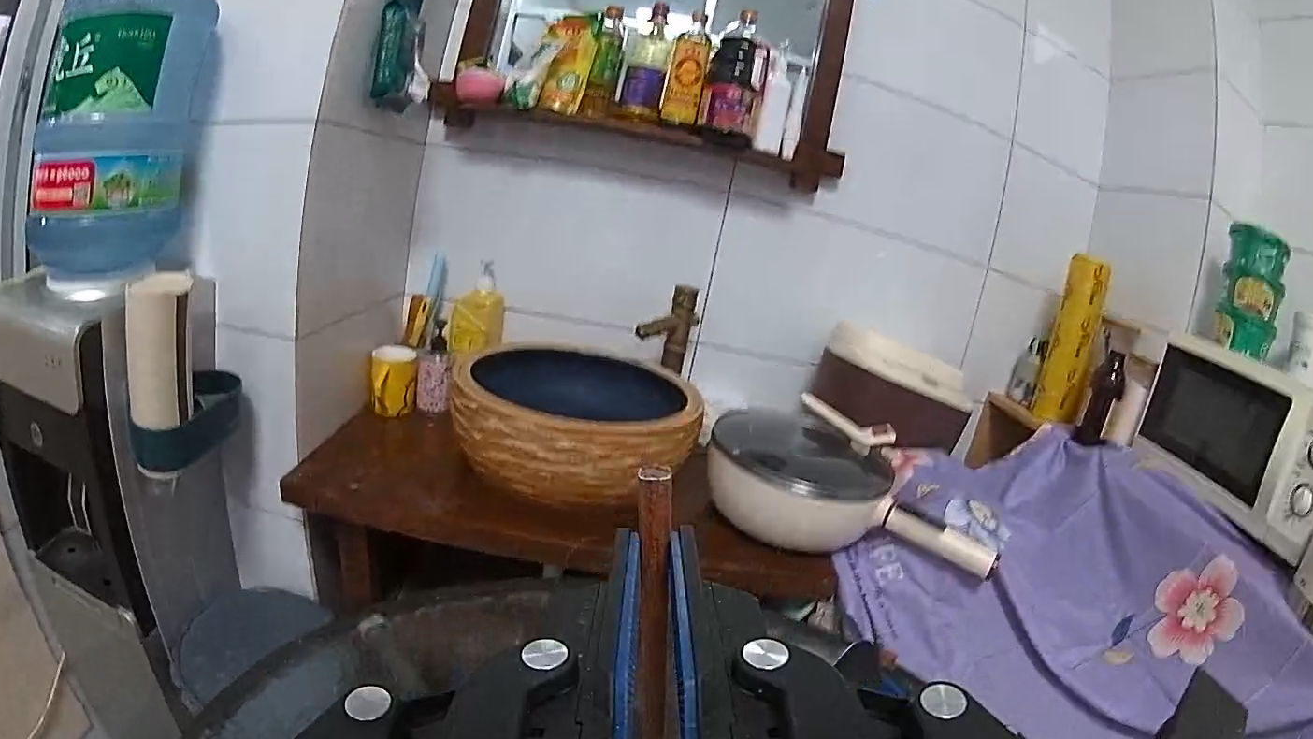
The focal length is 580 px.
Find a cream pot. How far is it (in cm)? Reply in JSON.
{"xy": [790, 497], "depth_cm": 72.8}
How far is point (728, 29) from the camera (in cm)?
86.9
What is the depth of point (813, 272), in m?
1.092
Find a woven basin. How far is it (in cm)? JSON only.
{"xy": [580, 430], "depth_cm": 70.5}
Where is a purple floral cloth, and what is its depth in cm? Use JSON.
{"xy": [1127, 628], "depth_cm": 58.9}
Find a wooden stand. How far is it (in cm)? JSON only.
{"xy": [397, 487], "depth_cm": 74.8}
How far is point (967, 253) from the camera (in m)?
1.085
